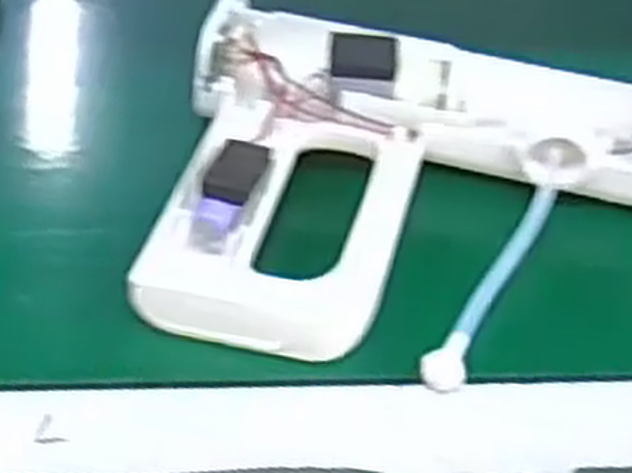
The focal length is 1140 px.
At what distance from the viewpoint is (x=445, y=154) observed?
0.50m

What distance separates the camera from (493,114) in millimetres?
505

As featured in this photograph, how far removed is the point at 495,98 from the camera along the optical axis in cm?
51.2

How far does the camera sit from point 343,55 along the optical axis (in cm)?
50.3

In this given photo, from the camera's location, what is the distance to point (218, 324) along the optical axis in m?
0.42

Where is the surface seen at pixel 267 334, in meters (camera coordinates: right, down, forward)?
(-0.019, 0.035, 0.427)

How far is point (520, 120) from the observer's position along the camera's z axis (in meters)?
0.50

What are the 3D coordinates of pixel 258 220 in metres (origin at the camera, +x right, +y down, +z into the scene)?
(-0.023, -0.007, 0.446)

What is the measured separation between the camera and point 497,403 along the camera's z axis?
1.617 feet

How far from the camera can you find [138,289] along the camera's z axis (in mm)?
418

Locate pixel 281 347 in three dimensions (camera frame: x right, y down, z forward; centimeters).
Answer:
(-1.4, 4.0, 42.8)

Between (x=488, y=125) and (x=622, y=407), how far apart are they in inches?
4.93

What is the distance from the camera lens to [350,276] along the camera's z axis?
44.2cm
